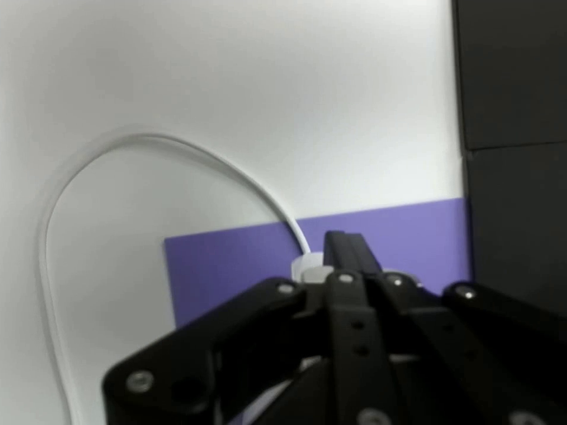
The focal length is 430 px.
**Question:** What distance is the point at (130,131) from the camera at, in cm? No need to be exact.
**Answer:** 36 centimetres

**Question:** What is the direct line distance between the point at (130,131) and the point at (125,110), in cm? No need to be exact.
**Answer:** 2 centimetres

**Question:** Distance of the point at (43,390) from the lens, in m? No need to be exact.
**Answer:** 0.37 metres

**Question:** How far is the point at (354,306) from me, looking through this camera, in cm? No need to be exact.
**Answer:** 11 centimetres

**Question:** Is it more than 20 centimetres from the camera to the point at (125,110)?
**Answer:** yes

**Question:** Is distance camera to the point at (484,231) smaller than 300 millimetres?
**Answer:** no

